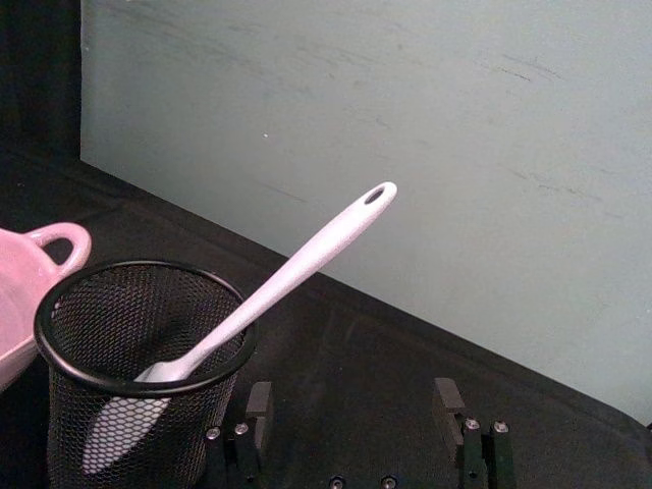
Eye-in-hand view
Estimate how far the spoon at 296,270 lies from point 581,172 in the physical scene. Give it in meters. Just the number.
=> 0.593
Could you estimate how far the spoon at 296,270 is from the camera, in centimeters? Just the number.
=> 18.1
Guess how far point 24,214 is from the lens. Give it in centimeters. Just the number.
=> 38.2
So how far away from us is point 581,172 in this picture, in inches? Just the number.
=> 23.7
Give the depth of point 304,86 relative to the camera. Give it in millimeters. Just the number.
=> 684
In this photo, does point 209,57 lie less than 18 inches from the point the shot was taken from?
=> No.
